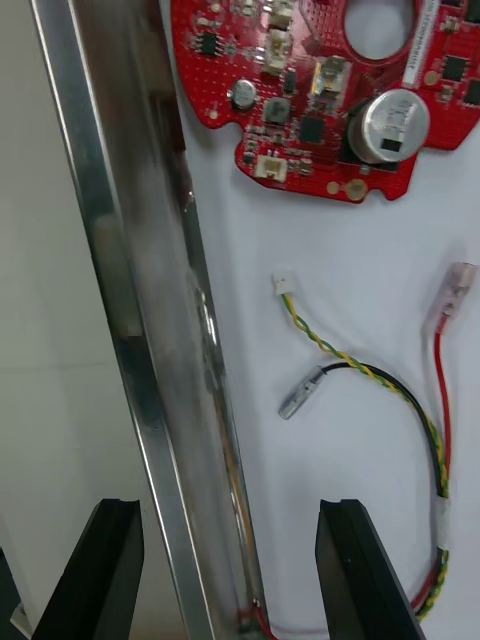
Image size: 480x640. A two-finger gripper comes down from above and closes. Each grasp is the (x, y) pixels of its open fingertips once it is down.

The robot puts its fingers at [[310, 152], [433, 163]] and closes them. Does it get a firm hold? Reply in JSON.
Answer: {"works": true}

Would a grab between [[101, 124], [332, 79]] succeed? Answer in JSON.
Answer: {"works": false, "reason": "misses"}

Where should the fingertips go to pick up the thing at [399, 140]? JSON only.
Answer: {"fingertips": [[363, 52], [389, 203]]}

